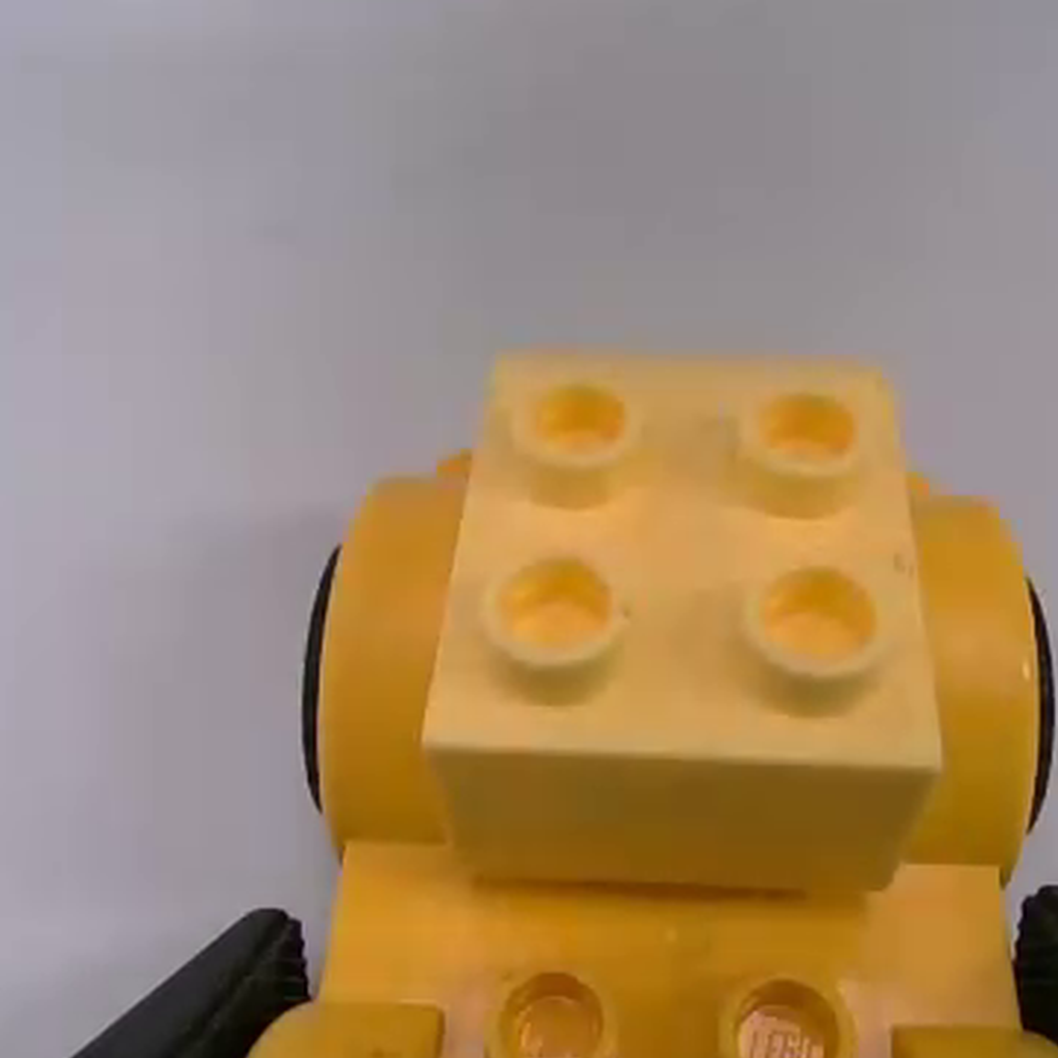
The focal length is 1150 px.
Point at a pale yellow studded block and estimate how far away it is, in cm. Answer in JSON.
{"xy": [687, 696], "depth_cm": 7.3}
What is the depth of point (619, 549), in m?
0.080
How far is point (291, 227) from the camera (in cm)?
16.1
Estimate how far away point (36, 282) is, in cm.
15.3
